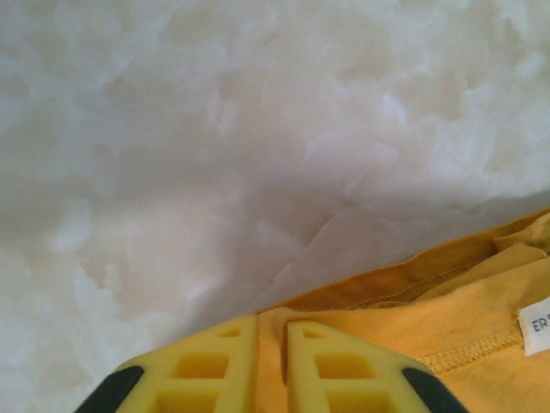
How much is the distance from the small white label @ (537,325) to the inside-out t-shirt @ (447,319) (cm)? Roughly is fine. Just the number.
3
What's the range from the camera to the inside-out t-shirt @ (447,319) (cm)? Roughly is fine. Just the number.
13
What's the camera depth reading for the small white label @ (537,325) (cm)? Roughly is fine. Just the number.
13
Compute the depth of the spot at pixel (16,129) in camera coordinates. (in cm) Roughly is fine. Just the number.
14
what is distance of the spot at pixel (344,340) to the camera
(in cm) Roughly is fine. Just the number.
8
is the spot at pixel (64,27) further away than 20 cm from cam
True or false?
false
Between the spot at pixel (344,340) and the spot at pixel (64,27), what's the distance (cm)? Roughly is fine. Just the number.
16
